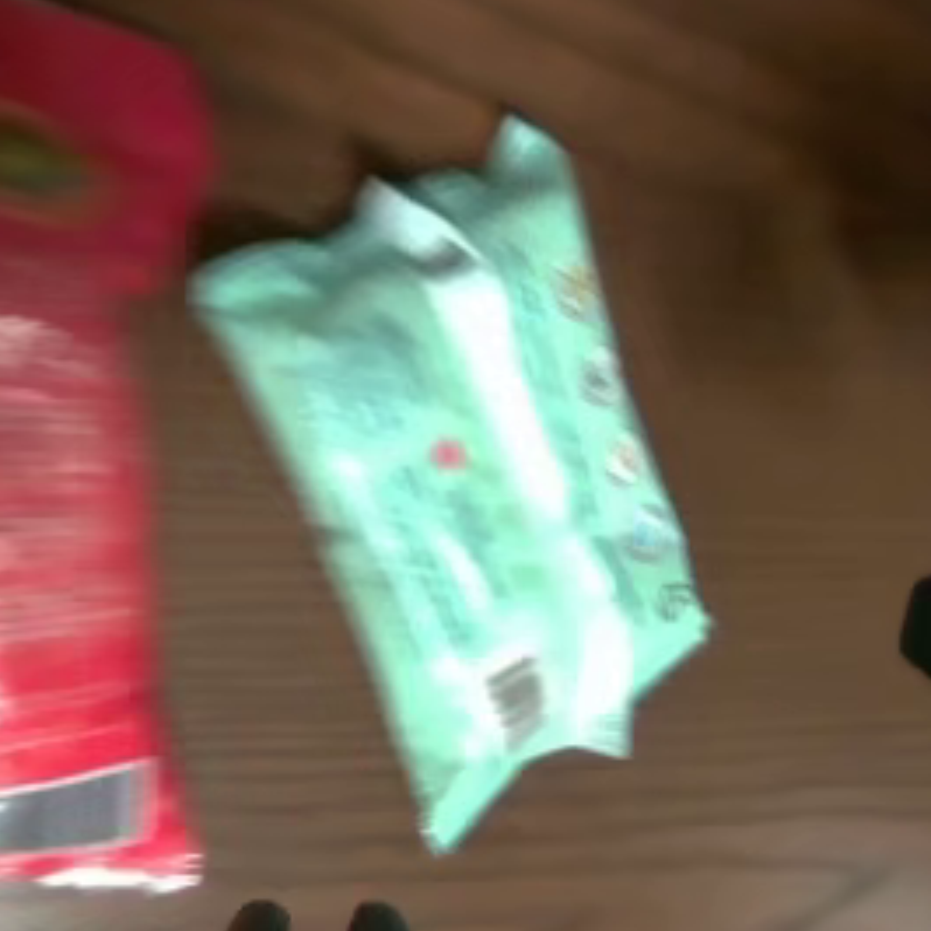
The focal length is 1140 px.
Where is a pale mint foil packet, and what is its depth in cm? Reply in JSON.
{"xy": [418, 344], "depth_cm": 21.3}
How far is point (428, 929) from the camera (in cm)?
26.8
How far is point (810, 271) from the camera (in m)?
0.282
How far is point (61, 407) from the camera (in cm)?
17.6
